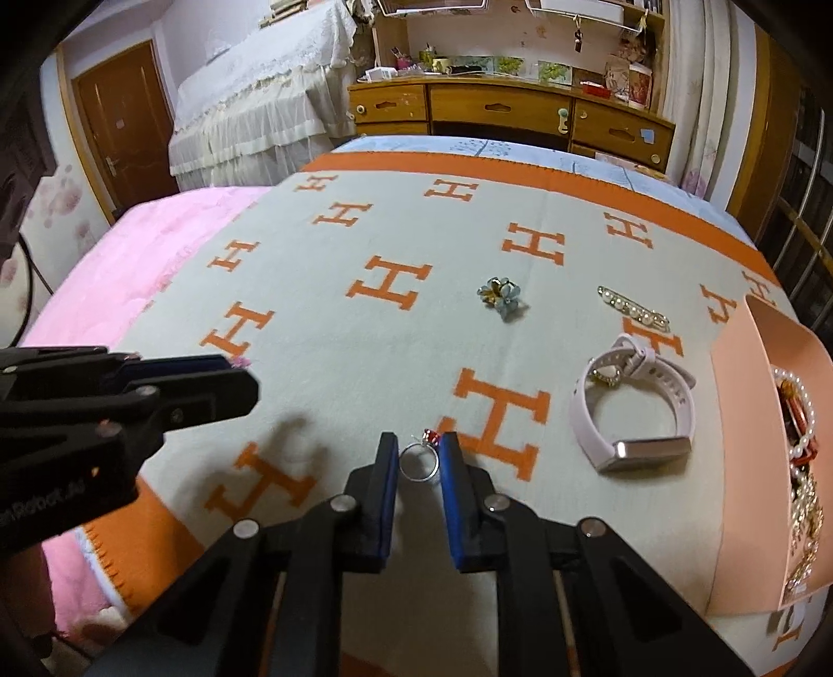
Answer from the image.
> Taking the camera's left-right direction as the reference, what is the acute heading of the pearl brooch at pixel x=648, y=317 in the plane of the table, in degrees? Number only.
36
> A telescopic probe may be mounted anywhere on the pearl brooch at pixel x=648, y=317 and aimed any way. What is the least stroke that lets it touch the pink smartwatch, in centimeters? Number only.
4.3
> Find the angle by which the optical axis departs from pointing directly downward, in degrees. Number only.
40
